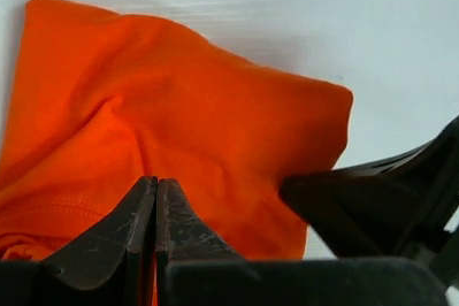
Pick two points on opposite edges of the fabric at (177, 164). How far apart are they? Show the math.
Physical size: about 16.4 cm
Edge pixels: (6, 124), (277, 188)
Size in pixels = sqrt((277 - 6)^2 + (188 - 124)^2) = 278 px
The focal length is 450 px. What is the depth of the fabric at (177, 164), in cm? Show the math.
Distance from the camera = focal length * physical size / size in pixels = 450 * 16.4 / 278 = 26.5 cm
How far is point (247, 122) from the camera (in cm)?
26.2
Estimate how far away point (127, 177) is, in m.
0.270
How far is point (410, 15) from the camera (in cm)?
34.2
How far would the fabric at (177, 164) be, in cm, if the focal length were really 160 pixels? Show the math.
Distance from the camera = focal length * physical size / size in pixels = 160 * 16.4 / 278 = 9.4 cm
